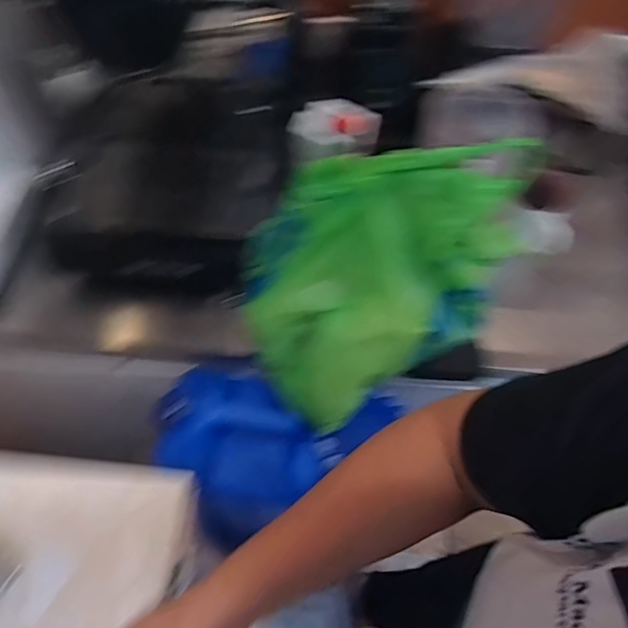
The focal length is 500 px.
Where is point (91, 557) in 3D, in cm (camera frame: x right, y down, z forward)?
(-23.2, 25.5, 51.9)

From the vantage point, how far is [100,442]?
83.2 centimetres

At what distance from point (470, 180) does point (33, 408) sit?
2.429 feet

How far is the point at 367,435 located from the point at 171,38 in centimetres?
49.5

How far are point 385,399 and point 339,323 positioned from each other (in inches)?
5.40

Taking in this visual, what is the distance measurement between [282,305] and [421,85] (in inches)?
16.37

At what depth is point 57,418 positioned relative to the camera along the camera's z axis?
81.0cm

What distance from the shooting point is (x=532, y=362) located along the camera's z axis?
693 mm

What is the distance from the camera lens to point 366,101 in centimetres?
76.5

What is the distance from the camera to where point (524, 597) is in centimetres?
26.4

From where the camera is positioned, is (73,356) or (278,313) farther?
(73,356)

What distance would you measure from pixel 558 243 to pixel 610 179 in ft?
0.74

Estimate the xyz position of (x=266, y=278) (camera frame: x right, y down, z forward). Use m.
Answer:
(-0.054, -0.041, 0.568)

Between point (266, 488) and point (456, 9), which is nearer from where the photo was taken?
point (266, 488)

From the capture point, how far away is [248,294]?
0.58m

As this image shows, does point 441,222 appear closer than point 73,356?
Yes

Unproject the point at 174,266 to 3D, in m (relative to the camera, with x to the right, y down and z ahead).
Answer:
(-0.186, -0.064, 0.667)

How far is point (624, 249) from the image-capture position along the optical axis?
846 mm

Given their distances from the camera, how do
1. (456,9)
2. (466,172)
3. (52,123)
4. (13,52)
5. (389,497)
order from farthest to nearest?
(456,9)
(52,123)
(13,52)
(466,172)
(389,497)

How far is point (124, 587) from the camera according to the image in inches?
20.31

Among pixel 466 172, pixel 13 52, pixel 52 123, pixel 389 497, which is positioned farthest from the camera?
pixel 52 123

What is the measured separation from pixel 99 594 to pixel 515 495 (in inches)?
16.86

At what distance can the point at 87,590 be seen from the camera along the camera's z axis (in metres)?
0.51
